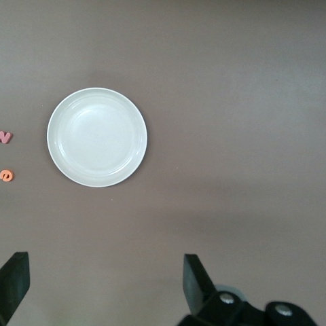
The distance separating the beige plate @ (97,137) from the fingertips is 16 in.
